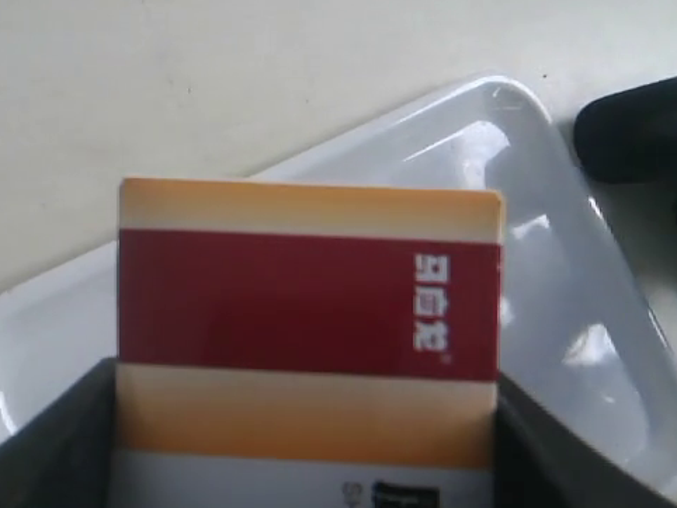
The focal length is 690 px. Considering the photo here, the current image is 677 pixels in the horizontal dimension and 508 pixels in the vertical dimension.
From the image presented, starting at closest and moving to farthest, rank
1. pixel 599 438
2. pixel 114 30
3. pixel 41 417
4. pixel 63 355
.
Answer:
pixel 41 417 → pixel 63 355 → pixel 114 30 → pixel 599 438

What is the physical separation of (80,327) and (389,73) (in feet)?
0.534

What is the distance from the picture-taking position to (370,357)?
0.102 metres

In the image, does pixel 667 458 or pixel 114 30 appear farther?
pixel 667 458

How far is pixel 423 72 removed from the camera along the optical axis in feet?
0.985

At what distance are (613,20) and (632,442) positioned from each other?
20.6 cm

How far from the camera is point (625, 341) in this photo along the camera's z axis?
1.017 feet

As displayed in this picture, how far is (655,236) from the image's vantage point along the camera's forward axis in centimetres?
34.0

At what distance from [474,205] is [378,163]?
0.177m

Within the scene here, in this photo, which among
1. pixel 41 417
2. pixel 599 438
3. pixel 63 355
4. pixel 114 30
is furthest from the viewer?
pixel 599 438

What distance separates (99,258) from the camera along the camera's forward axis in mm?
221

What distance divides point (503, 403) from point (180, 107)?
18.3 cm

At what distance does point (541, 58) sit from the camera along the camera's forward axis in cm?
33.1

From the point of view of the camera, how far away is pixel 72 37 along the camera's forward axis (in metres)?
0.235

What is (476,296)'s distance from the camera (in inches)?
4.04

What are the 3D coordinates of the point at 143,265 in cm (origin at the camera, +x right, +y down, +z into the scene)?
(-2.9, 0.2, 10.1)

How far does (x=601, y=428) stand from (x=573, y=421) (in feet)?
0.048

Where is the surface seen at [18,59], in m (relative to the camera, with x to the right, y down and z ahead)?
(-0.107, -0.065, 0.225)

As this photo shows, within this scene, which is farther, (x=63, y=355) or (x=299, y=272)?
(x=63, y=355)

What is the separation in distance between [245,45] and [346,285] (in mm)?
188

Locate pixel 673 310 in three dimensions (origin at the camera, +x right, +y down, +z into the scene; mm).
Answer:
(155, 26, 336)

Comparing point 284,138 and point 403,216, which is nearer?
point 403,216

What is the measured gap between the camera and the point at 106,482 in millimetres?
99
